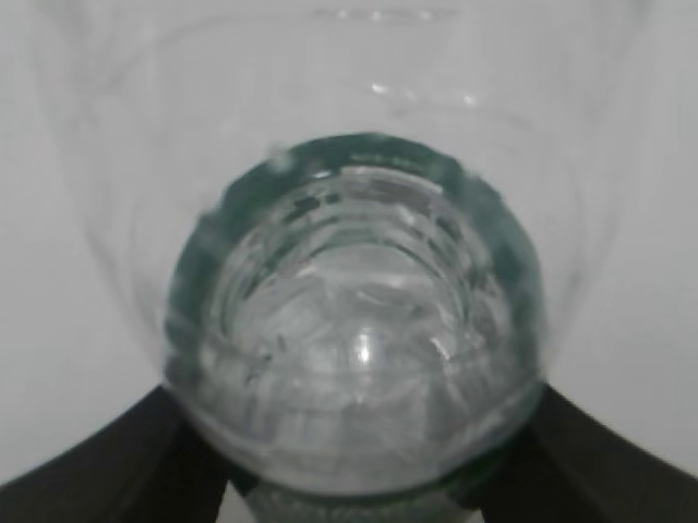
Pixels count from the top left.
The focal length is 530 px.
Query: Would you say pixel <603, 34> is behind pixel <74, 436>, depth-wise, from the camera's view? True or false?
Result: True
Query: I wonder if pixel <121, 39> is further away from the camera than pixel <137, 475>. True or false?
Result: True
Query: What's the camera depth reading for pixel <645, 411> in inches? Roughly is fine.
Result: 6 inches
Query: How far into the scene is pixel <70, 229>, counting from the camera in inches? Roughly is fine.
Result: 8 inches
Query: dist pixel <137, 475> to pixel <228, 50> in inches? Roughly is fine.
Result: 10 inches
